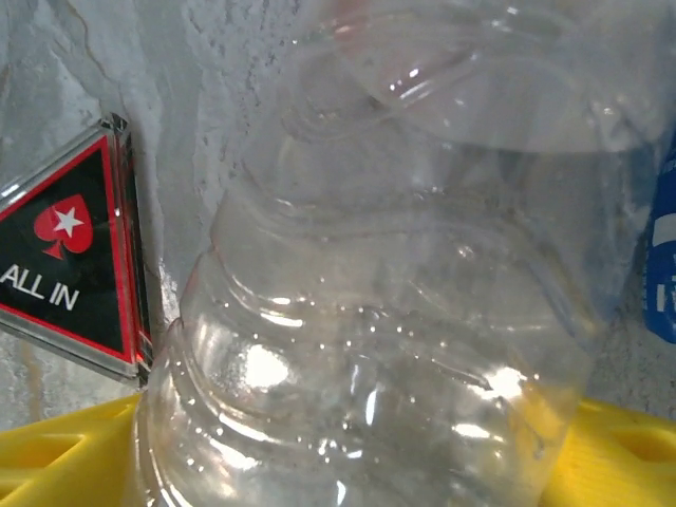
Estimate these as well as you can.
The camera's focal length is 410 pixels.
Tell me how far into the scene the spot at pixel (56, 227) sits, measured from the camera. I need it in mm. 105 mm
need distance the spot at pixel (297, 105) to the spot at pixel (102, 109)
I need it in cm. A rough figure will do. 5 cm
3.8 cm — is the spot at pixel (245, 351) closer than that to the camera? No
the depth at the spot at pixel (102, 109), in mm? 112 mm
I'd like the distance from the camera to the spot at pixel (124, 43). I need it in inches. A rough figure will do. 4 in
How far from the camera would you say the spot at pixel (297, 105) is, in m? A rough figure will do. 0.11 m
